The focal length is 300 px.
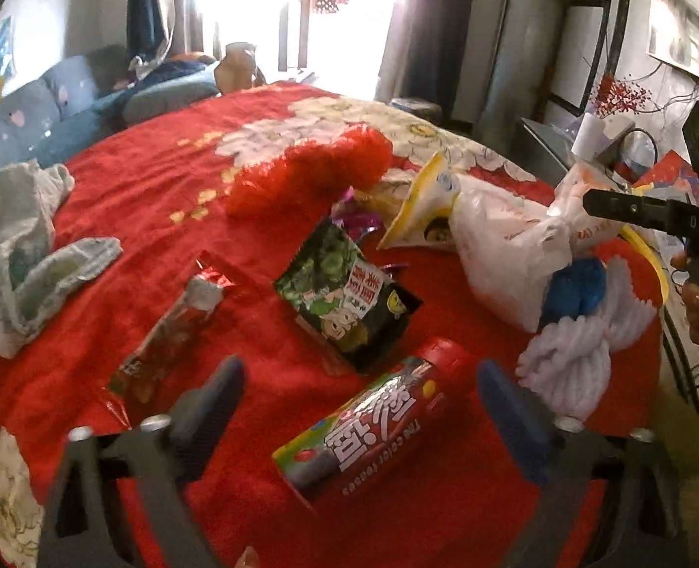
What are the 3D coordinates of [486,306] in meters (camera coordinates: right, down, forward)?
(0.080, 0.014, 0.165)

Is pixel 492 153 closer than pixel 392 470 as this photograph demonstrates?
No

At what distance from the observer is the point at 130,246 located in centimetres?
19.1

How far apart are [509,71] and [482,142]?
1.789 feet

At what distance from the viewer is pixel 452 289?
18.6 cm

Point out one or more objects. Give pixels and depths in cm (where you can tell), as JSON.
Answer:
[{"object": "red flowered cloth", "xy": [157, 186], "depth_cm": 25.0}, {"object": "brown wrapper", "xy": [167, 344], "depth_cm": 13.0}, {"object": "grey cloth", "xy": [14, 255]}, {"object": "red snack tube", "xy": [365, 437], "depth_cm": 9.9}, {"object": "green snack packet", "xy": [350, 294], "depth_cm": 14.9}, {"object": "white plastic bag", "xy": [508, 246], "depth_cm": 13.7}]

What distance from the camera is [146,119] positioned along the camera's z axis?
1.31 meters

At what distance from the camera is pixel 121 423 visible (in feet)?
0.35

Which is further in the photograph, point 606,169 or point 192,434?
point 606,169

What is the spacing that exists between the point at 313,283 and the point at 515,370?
4.78 inches

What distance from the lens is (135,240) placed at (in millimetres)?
196

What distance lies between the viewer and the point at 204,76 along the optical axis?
1.27 metres

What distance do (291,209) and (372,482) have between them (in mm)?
194

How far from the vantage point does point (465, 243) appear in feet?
0.51

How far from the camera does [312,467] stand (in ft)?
0.29

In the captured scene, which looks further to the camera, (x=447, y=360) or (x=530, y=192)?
(x=530, y=192)

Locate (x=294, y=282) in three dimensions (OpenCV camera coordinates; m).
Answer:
(-0.030, -0.001, 0.162)

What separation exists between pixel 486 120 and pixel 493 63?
0.42 meters
